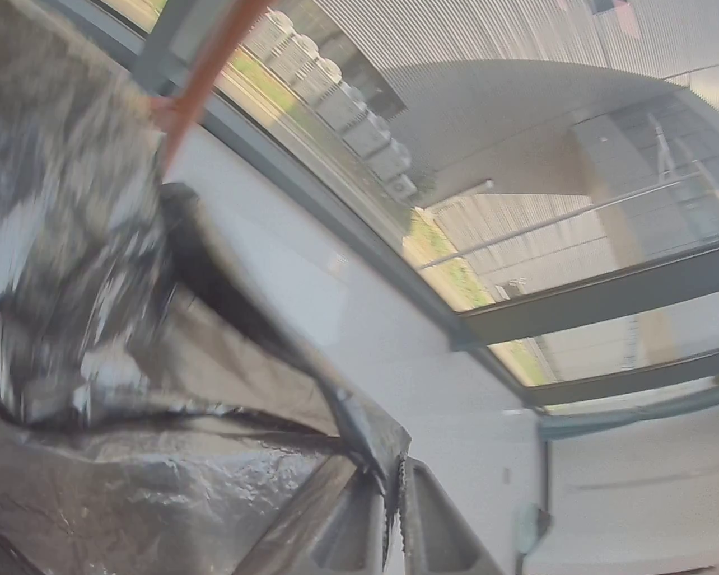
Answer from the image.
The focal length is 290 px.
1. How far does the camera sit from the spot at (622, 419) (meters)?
It's about 1.942 metres away.
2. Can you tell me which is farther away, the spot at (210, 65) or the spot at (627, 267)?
The spot at (627, 267).
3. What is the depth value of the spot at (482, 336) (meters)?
Maybe 1.309 metres.
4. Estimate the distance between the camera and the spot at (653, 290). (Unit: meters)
The camera is 0.791 metres from the spot at (653, 290).
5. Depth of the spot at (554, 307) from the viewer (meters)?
I'd estimate 1.089 metres.
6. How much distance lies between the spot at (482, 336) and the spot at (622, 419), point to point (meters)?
I'd say 2.246 metres.
